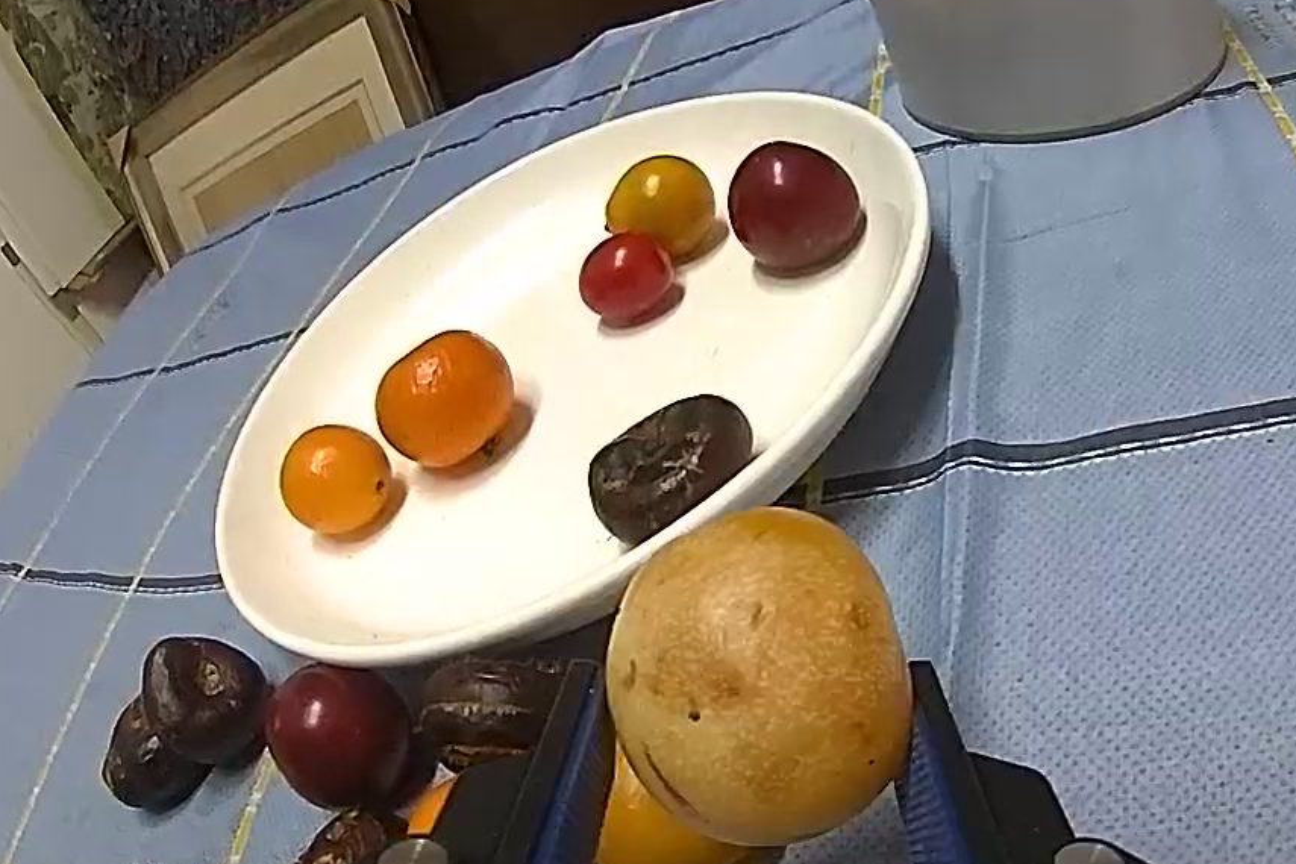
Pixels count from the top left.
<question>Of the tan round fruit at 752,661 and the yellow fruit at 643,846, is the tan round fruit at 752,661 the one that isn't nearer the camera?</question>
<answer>No.</answer>
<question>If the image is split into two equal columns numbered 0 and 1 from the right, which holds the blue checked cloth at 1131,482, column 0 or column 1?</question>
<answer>Column 0.</answer>
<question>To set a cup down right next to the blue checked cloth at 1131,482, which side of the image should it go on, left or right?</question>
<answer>Right.</answer>
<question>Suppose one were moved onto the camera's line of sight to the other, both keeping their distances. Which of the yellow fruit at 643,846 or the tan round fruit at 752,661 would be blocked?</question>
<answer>The yellow fruit.</answer>
